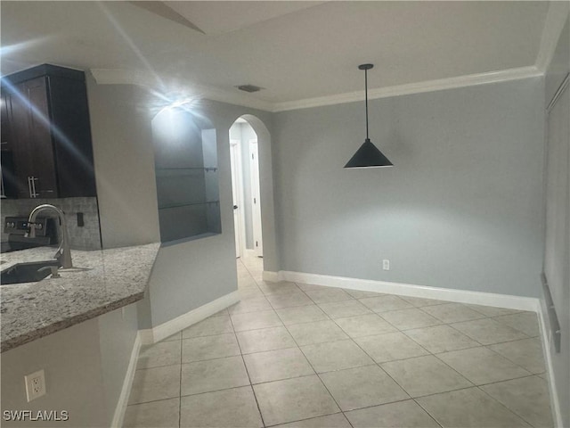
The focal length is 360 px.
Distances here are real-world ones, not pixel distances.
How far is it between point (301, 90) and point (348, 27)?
5.75ft

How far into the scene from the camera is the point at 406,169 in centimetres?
412

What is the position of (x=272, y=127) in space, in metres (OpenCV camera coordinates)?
(-0.16, -1.17, 4.89)

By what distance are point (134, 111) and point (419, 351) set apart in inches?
127

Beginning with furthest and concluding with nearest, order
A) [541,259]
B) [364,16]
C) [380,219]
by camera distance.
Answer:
[380,219] → [541,259] → [364,16]

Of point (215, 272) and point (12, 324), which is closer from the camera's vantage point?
point (12, 324)

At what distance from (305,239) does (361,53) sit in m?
2.65

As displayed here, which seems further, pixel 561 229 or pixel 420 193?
pixel 420 193

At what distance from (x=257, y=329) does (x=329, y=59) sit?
2581mm

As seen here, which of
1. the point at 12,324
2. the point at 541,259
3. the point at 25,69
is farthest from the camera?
the point at 541,259

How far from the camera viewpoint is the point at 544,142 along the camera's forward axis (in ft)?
11.1

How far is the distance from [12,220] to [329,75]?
3478 mm

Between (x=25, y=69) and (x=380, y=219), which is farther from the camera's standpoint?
(x=380, y=219)

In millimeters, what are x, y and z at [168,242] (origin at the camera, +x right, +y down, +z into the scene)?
(-1196, 289, 3680)

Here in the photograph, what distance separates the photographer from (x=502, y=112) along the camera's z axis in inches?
141

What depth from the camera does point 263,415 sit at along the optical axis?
2320mm

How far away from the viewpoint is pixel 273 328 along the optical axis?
3586 mm

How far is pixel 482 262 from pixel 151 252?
335 centimetres

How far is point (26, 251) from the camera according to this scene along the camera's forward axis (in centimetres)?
324

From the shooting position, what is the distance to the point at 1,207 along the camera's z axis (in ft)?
12.5

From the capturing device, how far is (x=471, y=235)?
12.7 feet

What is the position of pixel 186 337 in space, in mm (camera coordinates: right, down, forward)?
(-945, 1185, 3434)

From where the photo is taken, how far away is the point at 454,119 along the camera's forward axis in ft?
12.5
